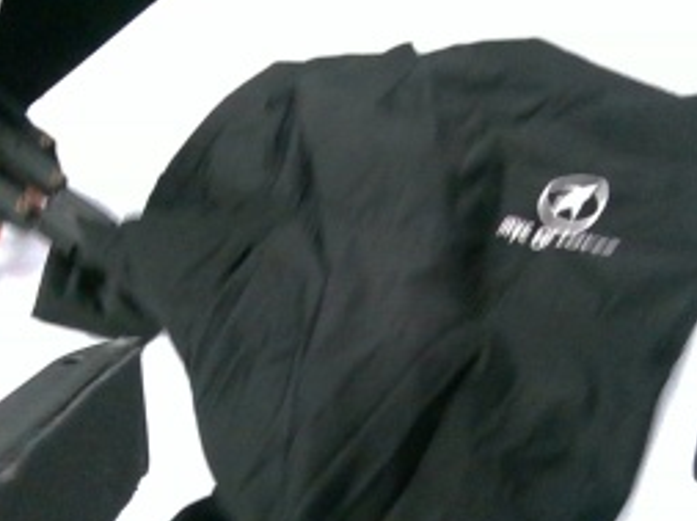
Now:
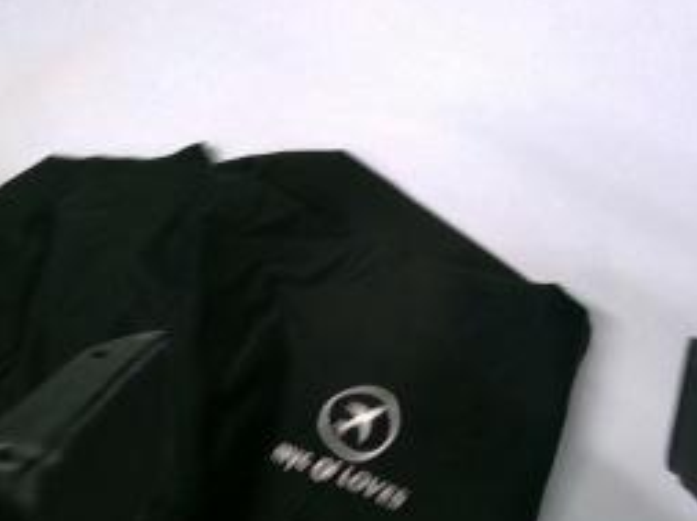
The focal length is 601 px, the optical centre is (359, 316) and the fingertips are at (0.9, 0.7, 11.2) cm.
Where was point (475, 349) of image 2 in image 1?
[667, 143]
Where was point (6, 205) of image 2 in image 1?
[249, 98]
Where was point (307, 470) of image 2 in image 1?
[527, 242]
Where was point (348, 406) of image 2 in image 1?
[563, 186]
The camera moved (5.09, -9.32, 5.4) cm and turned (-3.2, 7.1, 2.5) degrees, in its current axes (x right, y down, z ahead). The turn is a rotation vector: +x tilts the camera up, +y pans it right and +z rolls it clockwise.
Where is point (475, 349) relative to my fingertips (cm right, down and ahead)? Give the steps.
In image 1: (667, 143)
Lens distortion: small
Corrected for the turn = (667, 143) rotated by (3.2, -7.1, -2.5) degrees = (575, 105)
Parallax in y = 105 - 349 = -244 px
Pixels from centre = 105 - 316 = -211 px
Depth = (focal length · move down - pixels from centre · move ahead) / parallax = (601 · (-9.32) - (-211) · 5.4) / (-244) = (-5601.32 - (-1139.4)) / (-244) = -4461.92 / (-244) = 18.3 cm
Right of the camera = (x - centre x) · depth / focal length = (475 - 359) · 18.3 / 601 = 3.5 cm
Down from the camera = (y - centre y) · depth / focal length = (349 - 316) · 18.3 / 601 = 1.0 cm
Offset = (right, down, depth) - fingertips = (3.5, 1.0, 18.3) - (0.9, 0.7, 11.2) = (2.6, 0.3, 7.1) cm
If I closed now, would that point be between the fingertips? no
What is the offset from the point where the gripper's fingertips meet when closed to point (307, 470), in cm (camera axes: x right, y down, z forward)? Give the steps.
In image 1: (527, 242)
Lens distortion: small
Corrected for the turn = (527, 242) rotated by (3.2, -7.1, -2.5) degrees = (446, 204)
Parallax in y = 204 - 470 = -266 px
Pixels from centre = 204 - 316 = -112 px
Depth = (focal length · move down - pixels from centre · move ahead) / parallax = (601 · (-9.32) - (-112) · 5.4) / (-266) = (-5601.32 - (-604.8)) / (-266) = -4996.52 / (-266) = 18.8 cm
Right of the camera = (x - centre x) · depth / focal length = (307 - 359) · 18.8 / 601 = -1.6 cm
Down from the camera = (y - centre y) · depth / focal length = (470 - 316) · 18.8 / 601 = 4.8 cm
Offset = (right, down, depth) - fingertips = (-1.6, 4.8, 18.8) - (0.9, 0.7, 11.2) = (-2.5, 4.1, 7.6) cm
If I closed now, would that point be between the fingertips? no
